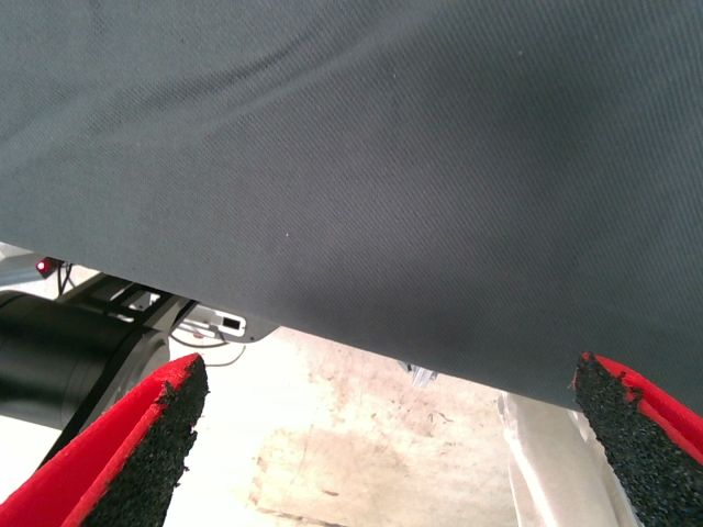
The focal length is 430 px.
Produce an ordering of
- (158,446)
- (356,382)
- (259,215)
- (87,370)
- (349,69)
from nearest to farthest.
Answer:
1. (158,446)
2. (349,69)
3. (259,215)
4. (87,370)
5. (356,382)

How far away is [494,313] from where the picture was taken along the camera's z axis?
14.1 cm

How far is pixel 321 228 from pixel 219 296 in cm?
4.8

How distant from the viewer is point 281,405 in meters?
1.667

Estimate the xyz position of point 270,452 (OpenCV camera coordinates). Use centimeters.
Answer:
(-37.3, 80.9, 187.9)

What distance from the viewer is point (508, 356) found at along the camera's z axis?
15.1 cm

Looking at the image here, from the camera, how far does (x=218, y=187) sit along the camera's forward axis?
0.412 ft

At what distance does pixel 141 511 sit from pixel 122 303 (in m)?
0.623

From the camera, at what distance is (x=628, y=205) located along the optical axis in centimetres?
11.6

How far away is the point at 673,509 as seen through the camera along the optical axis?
0.231ft

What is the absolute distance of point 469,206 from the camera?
121 millimetres

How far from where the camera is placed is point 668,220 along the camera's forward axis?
0.116m

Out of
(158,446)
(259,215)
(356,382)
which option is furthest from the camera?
(356,382)

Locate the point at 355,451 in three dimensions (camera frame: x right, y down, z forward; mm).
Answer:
(3, 767, 1795)

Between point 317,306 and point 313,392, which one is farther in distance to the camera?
point 313,392

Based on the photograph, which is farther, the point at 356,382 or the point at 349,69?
the point at 356,382

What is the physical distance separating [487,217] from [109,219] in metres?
0.119

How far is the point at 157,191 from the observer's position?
129 millimetres

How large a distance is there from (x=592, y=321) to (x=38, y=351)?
46.3 cm

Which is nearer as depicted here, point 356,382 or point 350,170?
point 350,170

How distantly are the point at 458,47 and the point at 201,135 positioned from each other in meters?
0.071

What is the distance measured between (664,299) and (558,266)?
0.036m

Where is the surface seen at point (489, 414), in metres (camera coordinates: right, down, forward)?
(0.495, 0.526, 1.551)
